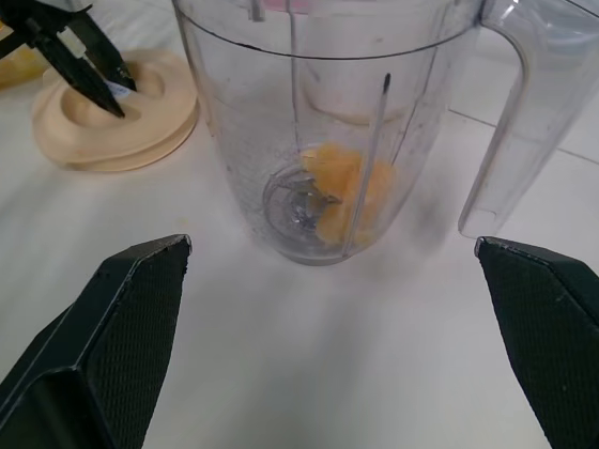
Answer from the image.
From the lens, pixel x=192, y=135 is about 341 mm away.
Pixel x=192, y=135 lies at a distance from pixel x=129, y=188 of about 68 mm.
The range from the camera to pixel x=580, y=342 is 65 mm.
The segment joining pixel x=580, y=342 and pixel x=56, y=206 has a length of 319 mm.
